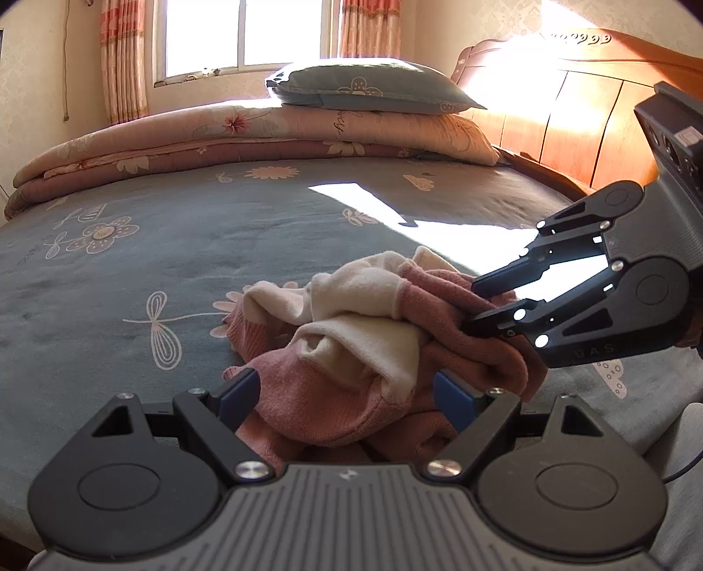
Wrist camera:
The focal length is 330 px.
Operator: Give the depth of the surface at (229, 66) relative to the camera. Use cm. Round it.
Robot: roughly 201 centimetres
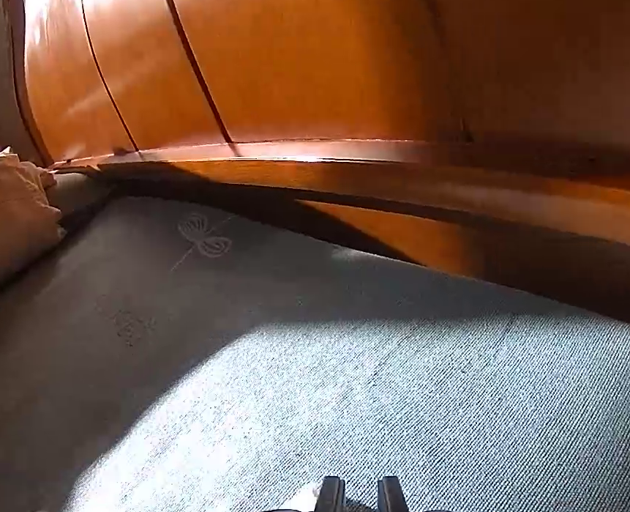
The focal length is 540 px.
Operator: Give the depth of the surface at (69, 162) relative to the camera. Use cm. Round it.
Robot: roughly 97 centimetres
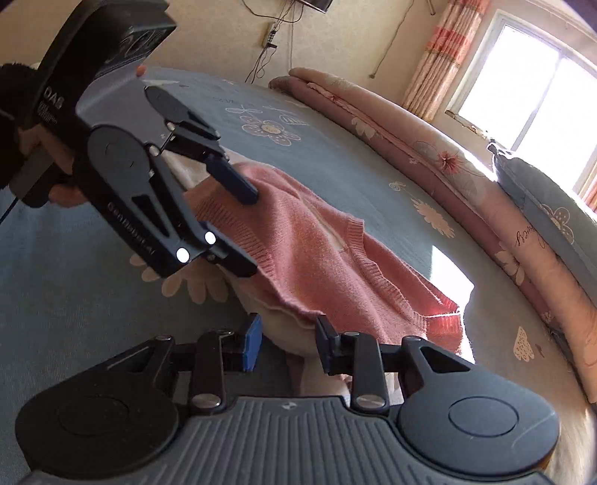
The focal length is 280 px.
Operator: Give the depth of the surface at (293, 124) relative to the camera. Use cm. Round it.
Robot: roughly 77 centimetres
